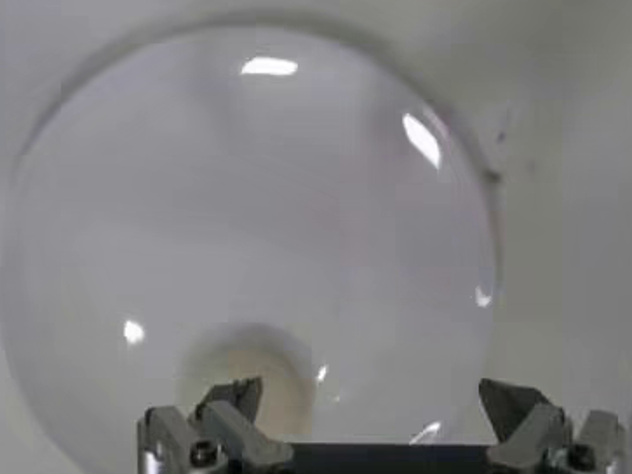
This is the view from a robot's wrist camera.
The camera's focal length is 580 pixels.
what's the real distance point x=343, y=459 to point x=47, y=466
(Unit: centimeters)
around 30.9 centimeters

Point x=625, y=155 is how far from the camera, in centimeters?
around 44.6 centimeters

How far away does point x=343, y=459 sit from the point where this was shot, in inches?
around 6.0 inches

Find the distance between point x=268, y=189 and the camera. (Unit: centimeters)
around 40.1 centimeters

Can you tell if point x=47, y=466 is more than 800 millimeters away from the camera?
no

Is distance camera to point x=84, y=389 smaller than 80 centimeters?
yes

